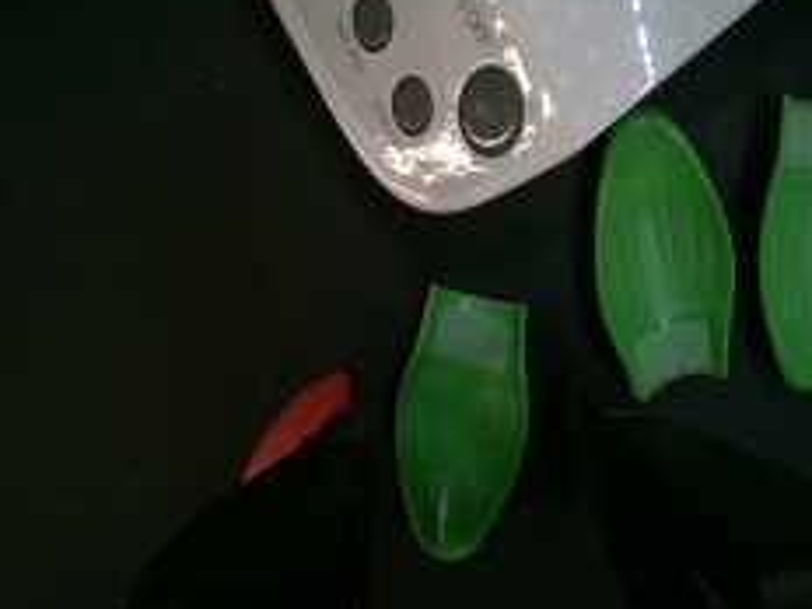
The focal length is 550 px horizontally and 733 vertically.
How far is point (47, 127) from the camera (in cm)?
13.4
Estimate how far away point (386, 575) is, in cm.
15.0
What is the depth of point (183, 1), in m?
0.13
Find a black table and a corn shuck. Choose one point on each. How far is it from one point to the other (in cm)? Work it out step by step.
Black table: pixel (141, 285), depth ≈ 14.0 cm
Corn shuck: pixel (467, 425), depth ≈ 13.5 cm
Difference across the image ≈ 8.7 cm
Depth difference = 14.0 - 13.5 = 0.5 cm
Distance = sqrt(difference across the image^2 + depth difference^2) = sqrt(8.7^2 + 0.5^2) = 8.7 cm
